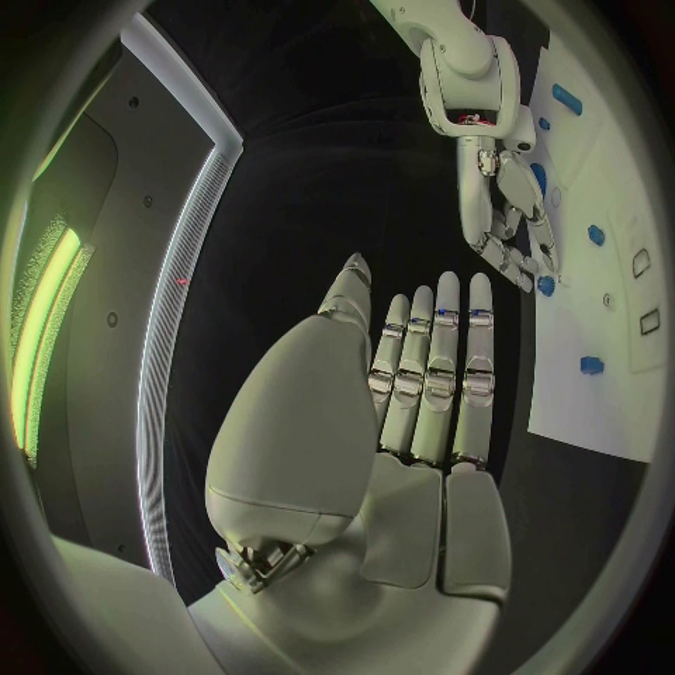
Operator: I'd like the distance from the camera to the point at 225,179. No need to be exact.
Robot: 41 inches.
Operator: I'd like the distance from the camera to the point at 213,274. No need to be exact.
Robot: 33 inches.
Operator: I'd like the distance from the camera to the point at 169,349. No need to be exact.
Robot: 34 inches.
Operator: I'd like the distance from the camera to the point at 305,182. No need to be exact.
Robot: 29 inches.
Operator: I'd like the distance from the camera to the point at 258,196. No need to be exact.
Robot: 33 inches.
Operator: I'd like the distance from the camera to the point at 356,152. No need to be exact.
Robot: 27 inches.
